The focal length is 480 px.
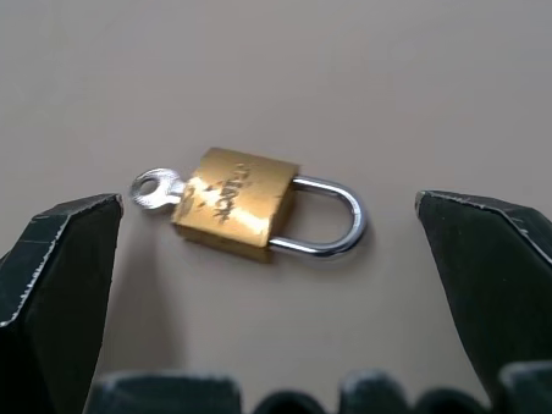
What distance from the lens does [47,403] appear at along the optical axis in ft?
0.203

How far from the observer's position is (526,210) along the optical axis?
0.077 m

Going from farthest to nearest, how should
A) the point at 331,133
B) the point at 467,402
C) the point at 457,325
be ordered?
the point at 331,133, the point at 457,325, the point at 467,402

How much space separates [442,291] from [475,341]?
0.052 ft

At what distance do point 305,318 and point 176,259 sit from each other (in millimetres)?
32

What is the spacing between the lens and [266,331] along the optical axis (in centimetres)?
9.7

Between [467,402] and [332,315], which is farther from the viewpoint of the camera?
[332,315]

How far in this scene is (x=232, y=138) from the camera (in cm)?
12.5

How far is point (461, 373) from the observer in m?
0.090

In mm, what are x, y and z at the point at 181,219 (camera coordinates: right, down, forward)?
(-21, 3, 103)

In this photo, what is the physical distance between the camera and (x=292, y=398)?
6.1 centimetres

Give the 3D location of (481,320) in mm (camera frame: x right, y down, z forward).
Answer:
(33, 18, 82)

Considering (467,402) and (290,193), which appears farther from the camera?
(290,193)

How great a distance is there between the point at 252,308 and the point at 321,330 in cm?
1.5

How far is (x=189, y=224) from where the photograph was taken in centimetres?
10.2

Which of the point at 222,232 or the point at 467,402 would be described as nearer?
the point at 467,402

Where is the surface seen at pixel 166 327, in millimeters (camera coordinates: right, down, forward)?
(-23, 25, 99)

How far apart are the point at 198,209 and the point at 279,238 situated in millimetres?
18

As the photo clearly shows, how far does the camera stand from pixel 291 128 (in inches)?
4.94

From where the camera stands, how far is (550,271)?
0.067 metres

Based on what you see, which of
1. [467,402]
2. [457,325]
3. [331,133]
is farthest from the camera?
[331,133]

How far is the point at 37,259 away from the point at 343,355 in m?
0.058

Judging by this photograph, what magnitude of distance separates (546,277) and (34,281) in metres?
0.068
